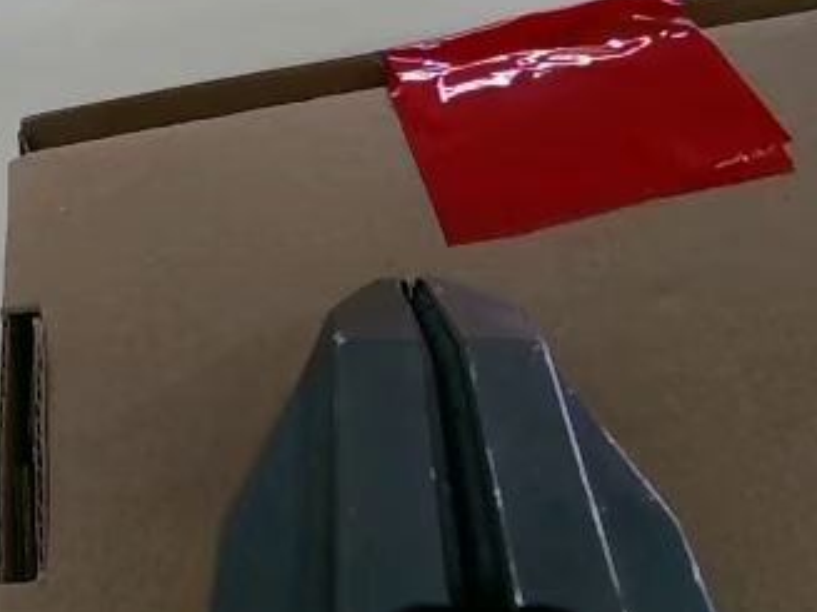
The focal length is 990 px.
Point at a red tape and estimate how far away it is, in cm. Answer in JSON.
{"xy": [553, 116], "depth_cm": 12.2}
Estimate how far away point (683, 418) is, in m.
0.096
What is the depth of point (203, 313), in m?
0.107
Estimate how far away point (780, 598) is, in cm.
8.6
